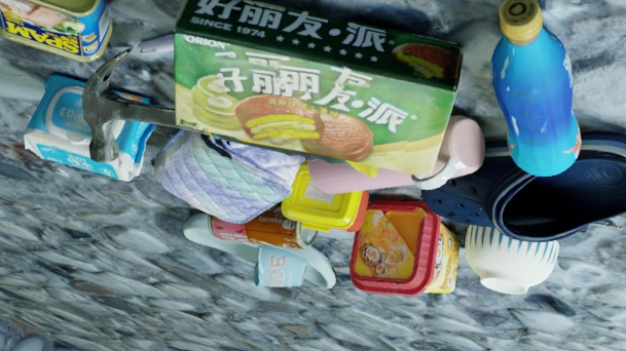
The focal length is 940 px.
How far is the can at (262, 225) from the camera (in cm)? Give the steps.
Opposite edges: (209, 221), (314, 232)
Physical size ≈ 14.4 cm
Apparent size = √((314 − 209)² + (232 − 221)²) = 106 px
Distance = focal length × physical size / apparent size = 940 × 14.4 / 106 = 127.7 cm
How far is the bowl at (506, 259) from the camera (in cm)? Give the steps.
Opposite edges: (464, 245), (556, 264)
Physical size ≈ 11.7 cm
Apparent size = √((556 − 464)² + (264 − 245)²) = 94 px
Distance = focal length × physical size / apparent size = 940 × 11.7 / 94 = 117.0 cm
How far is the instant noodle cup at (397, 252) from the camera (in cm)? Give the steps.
Opposite edges: (352, 246), (458, 246)
Physical size ≈ 13.3 cm
Apparent size = 458 − 352 = 106 px
Distance = focal length × physical size / apparent size = 940 × 13.3 / 106 = 117.9 cm
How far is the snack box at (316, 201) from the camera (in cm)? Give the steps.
Opposite edges: (292, 188), (363, 221)
Physical size ≈ 9.3 cm
Apparent size = √((363 − 292)² + (221 − 188)²) = 78 px
Distance = focal length × physical size / apparent size = 940 × 9.3 / 78 = 112.1 cm
